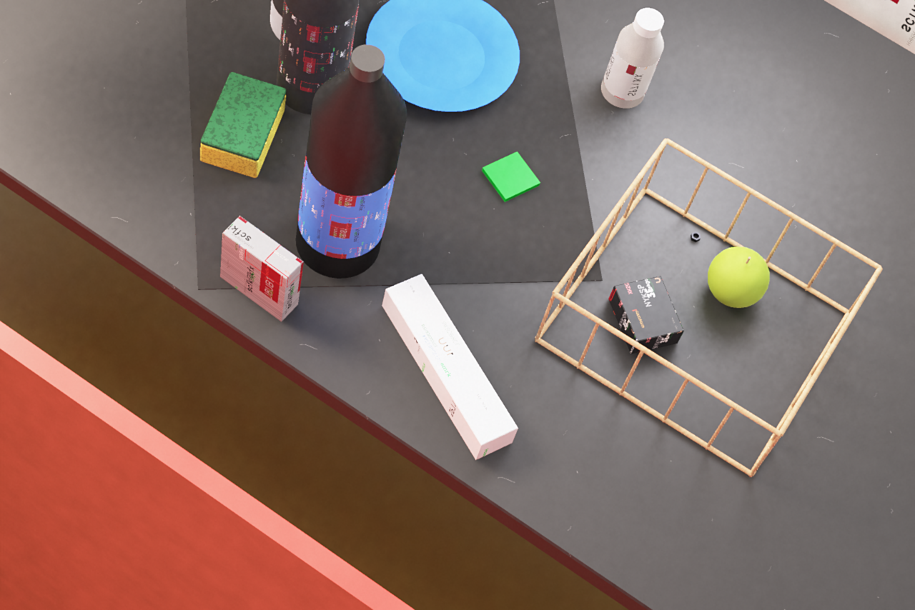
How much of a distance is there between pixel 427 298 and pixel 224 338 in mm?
899

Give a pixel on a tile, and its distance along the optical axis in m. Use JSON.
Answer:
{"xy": [510, 176], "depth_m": 1.848}

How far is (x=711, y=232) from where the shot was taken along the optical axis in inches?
73.07

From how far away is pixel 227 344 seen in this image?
2561 mm

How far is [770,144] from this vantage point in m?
1.931

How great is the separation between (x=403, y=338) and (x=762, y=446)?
379 millimetres

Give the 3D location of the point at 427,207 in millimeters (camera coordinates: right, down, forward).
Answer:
(-32, -103, 1820)

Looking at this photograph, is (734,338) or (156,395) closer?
(734,338)

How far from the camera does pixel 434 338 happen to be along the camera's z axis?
1.704 metres

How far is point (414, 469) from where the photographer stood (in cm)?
250.5

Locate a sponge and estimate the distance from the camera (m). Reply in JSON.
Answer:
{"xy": [243, 124], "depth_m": 1.792}

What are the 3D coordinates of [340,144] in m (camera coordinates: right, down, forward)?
(-0.106, -0.146, 1.561)

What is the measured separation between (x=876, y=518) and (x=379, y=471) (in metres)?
0.944

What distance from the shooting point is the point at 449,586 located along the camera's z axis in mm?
2423

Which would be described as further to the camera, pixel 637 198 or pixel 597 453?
pixel 637 198

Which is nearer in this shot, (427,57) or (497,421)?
(497,421)

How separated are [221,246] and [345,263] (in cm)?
12.8

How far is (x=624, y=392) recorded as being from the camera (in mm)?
1739

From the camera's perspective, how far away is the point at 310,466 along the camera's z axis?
2483 millimetres
